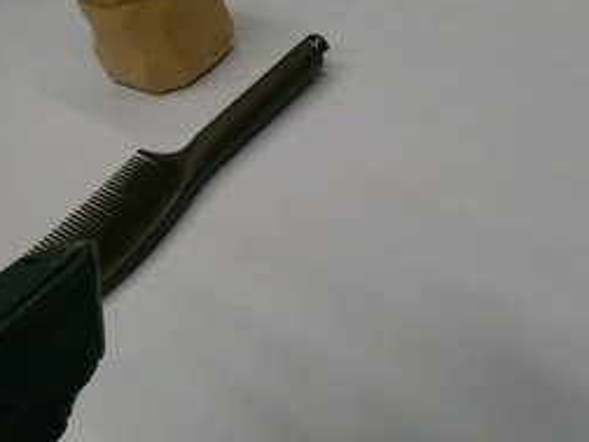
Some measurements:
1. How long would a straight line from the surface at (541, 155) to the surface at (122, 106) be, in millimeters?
That's roughly 229 mm.
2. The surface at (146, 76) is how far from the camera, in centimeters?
The depth is 29.3 cm.
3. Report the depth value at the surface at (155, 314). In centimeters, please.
About 19.7 cm from the camera.
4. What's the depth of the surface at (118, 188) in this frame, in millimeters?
245 mm, roughly.
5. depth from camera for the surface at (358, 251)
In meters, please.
0.202 m or so.
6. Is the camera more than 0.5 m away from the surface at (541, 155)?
No.
